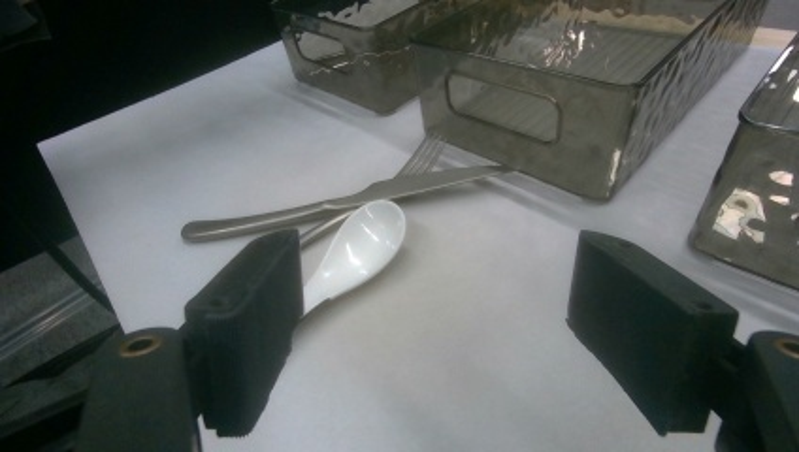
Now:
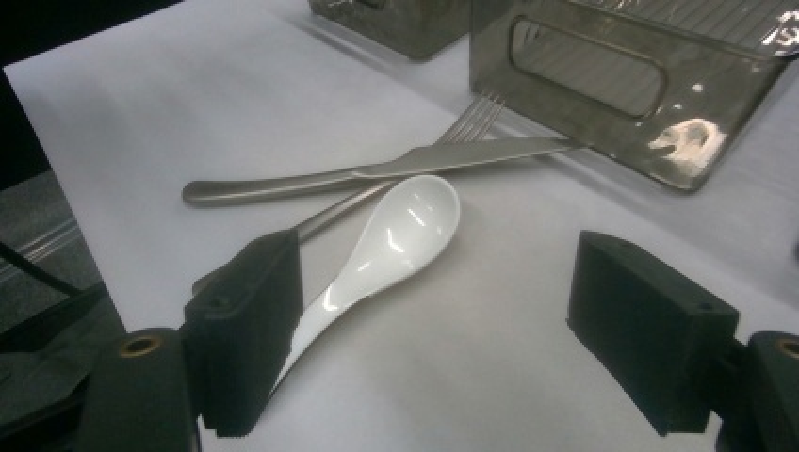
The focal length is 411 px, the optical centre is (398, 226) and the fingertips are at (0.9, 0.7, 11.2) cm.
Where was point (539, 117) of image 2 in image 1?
[480, 151]
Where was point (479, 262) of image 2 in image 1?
[426, 269]
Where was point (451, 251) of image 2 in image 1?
[401, 260]
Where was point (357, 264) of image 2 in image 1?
[323, 272]
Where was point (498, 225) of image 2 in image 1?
[443, 238]
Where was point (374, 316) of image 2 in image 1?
[337, 315]
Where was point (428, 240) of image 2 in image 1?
[380, 251]
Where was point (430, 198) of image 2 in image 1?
[382, 218]
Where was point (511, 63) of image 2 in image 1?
[451, 108]
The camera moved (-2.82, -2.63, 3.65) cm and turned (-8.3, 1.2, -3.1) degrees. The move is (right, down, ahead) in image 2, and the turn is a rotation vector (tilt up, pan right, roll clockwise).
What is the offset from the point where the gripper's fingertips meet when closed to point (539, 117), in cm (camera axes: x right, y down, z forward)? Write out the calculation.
Match in image 1: (480, 151)
Lens distortion: small
Without the rotation = (480, 151) rotated by (8.3, -1.2, 3.1) degrees = (480, 92)
Shift in x = 480 - 539 = -59 px
Pixels from centre = 480 - 398 = 82 px
Depth = (focal length * move right - pixels from centre * move ahead) / shift = (411 * (-2.82) - 82 * 3.65) / (-59) = (-1159.02 - 299.3) / (-59) = -1458.32 / (-59) = 24.7 cm
Right of the camera = (x - centre x) * depth / focal length = (539 - 398) * 24.7 / 411 = 8.5 cm
Down from the camera = (y - centre y) * depth / focal length = (117 - 226) * 24.7 / 411 = -6.6 cm
From the fingertips = (right, down, depth) - fingertips = (8.5, -6.6, 24.7) - (0.9, 0.7, 11.2) = (7.6, -7.3, 13.5) cm
Between the fingers? no
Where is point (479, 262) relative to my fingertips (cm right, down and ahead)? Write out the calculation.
Match in image 1: (426, 269)
Lens distortion: small
Without the rotation = (426, 269) rotated by (8.3, -1.2, 3.1) degrees = (416, 211)
Shift in x = 416 - 479 = -63 px
Pixels from centre = 416 - 398 = 18 px
Depth = (focal length * move right - pixels from centre * move ahead) / shift = (411 * (-2.82) - 18 * 3.65) / (-63) = (-1159.02 - 65.7) / (-63) = -1224.72 / (-63) = 19.4 cm
Right of the camera = (x - centre x) * depth / focal length = (479 - 398) * 19.4 / 411 = 3.8 cm
Down from the camera = (y - centre y) * depth / focal length = (262 - 226) * 19.4 / 411 = 1.7 cm
From the fingertips = (right, down, depth) - fingertips = (3.8, 1.7, 19.4) - (0.9, 0.7, 11.2) = (2.9, 1.0, 8.2) cm
Between the fingers? no
